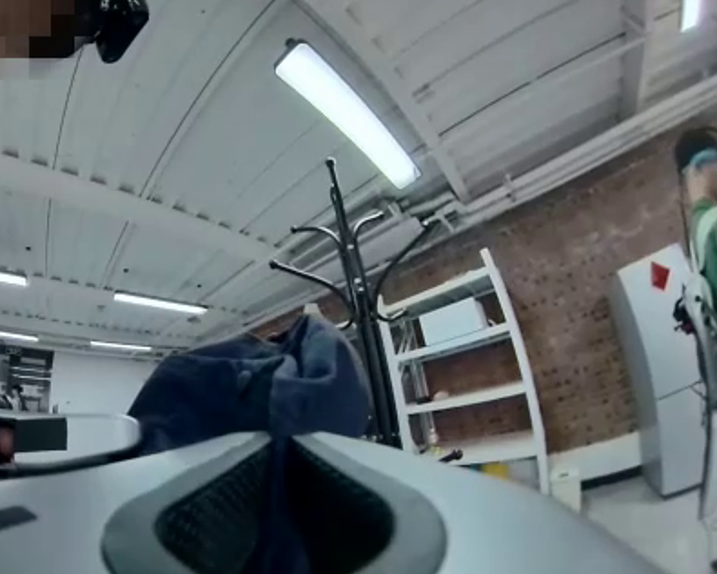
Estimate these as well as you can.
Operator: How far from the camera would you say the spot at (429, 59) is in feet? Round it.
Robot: 5 feet
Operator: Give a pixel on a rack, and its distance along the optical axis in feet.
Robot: (360, 316), 2 feet
